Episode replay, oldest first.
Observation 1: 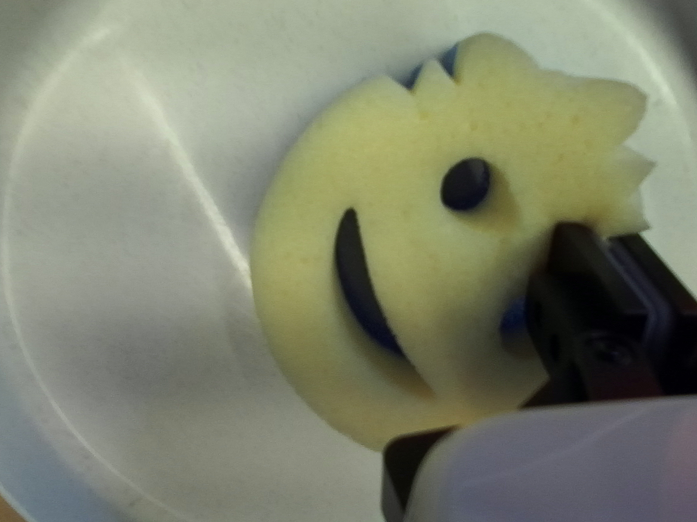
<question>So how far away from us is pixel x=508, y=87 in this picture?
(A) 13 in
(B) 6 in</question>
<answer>(B)</answer>
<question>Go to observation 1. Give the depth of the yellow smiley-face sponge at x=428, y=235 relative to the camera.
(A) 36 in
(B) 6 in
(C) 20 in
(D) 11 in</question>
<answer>(B)</answer>
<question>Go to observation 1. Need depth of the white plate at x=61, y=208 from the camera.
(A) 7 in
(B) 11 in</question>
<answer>(A)</answer>
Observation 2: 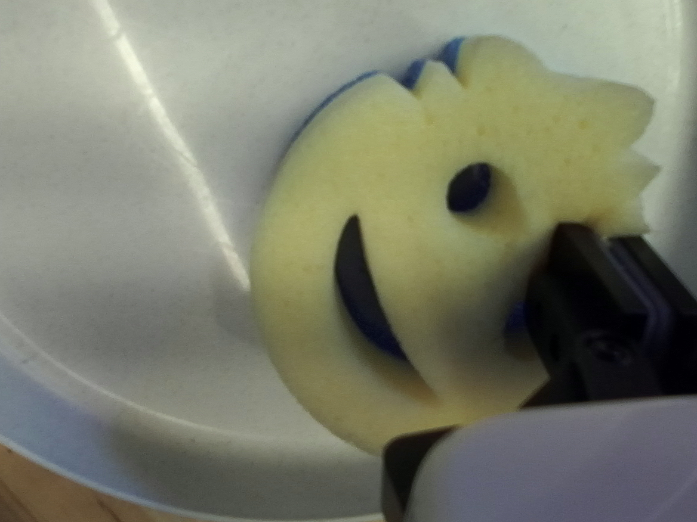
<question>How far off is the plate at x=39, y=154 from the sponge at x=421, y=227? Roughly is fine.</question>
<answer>4 in</answer>
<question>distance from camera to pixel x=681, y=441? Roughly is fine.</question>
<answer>3 in</answer>
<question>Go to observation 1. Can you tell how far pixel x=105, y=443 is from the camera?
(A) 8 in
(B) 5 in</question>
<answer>(A)</answer>
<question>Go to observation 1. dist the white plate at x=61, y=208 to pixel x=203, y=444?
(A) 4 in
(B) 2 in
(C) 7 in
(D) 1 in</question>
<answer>(A)</answer>
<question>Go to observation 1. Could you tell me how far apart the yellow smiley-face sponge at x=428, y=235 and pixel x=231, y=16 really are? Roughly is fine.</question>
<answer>3 in</answer>
